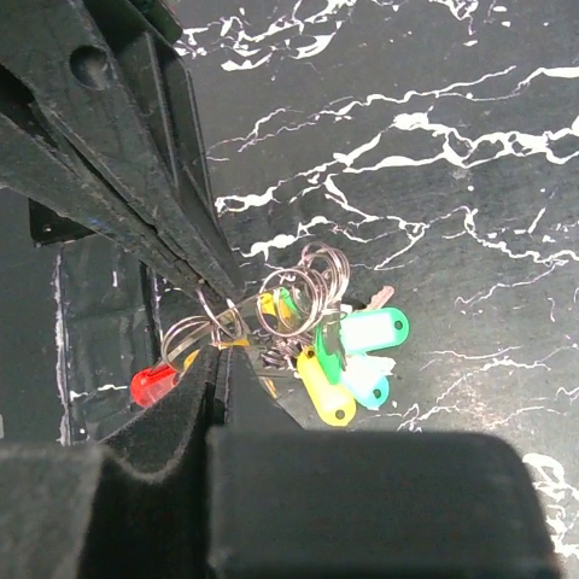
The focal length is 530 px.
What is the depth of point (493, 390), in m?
0.29
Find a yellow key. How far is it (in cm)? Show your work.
Position in the image: (334, 403)
Edges: (298, 360), (349, 421)
Apparent span = √((349 - 298)² + (421 - 360)²) = 80 px
Real span ≈ 4.6 cm
Depth = focal length × real span / apparent span = 530 × 4.6 / 80 = 30.5 cm
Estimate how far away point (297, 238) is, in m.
0.33
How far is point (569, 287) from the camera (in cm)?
28.8
